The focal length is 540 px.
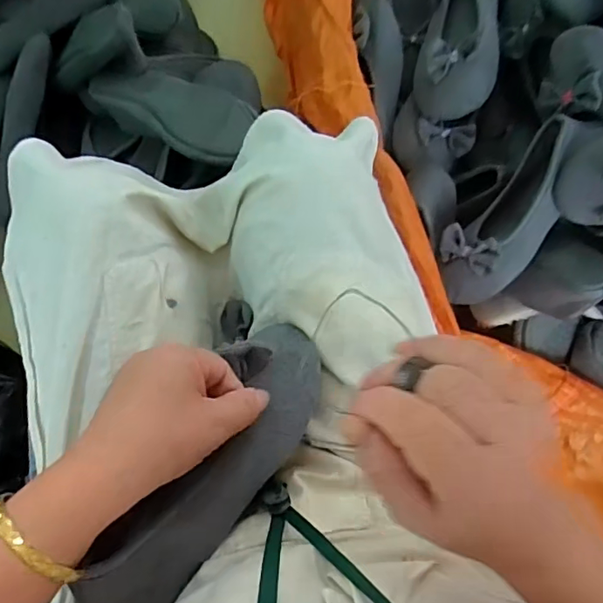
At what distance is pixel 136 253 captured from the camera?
416 millimetres

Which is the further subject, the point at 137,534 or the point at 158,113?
the point at 158,113

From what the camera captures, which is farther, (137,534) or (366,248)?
(366,248)

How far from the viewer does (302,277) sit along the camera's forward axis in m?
0.410

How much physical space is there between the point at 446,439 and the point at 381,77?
63.2 cm

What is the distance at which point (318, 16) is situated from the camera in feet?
2.270

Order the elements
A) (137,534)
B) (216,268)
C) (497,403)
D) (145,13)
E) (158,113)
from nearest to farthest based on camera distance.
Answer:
1. (497,403)
2. (137,534)
3. (216,268)
4. (158,113)
5. (145,13)

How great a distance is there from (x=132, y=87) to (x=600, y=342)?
65.6cm

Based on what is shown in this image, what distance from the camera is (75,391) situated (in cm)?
38.3

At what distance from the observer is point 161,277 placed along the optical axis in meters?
0.423

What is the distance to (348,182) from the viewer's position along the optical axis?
0.422 metres

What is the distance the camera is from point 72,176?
1.376 feet

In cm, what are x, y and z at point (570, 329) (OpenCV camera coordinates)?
(34.2, 3.8, 70.0)

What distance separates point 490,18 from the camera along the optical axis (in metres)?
0.707

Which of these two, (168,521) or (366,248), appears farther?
(366,248)

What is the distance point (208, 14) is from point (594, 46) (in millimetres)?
594

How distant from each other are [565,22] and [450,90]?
0.152 meters

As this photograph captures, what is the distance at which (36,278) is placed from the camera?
403mm

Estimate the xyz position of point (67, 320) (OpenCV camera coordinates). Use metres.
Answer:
(-0.171, 0.015, 0.391)

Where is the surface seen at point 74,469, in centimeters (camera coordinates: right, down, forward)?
(-11.7, 8.7, 27.0)

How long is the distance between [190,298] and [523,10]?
23.09 inches

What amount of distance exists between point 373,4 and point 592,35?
26.7 centimetres

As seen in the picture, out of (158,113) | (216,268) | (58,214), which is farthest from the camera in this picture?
(158,113)
